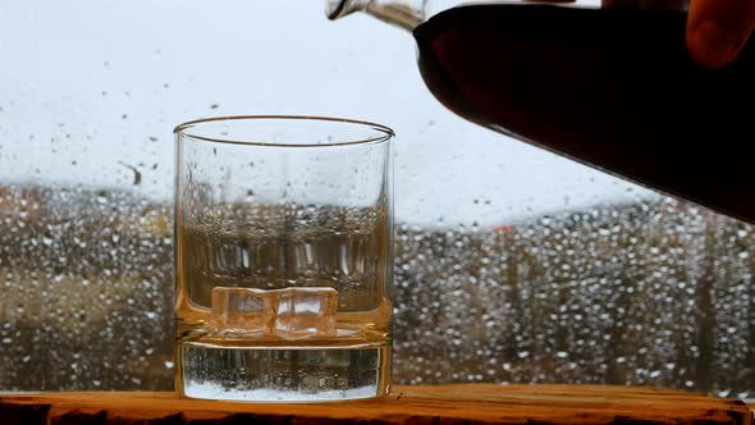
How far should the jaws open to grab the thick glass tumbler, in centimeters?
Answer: 7.8 cm
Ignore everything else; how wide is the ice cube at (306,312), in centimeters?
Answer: 2.4 cm
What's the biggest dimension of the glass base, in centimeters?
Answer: 7.3 cm
